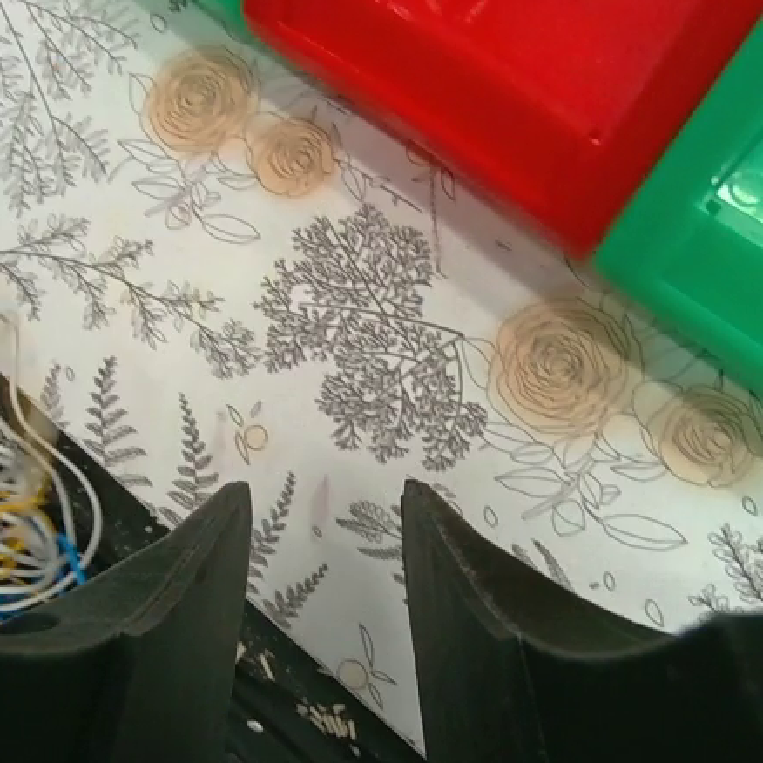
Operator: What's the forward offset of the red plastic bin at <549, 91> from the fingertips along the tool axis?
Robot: 0.075 meters
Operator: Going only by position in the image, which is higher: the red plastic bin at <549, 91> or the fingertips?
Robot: the red plastic bin at <549, 91>
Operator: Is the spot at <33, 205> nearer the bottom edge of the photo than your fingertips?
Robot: no
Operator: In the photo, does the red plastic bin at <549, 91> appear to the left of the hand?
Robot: no
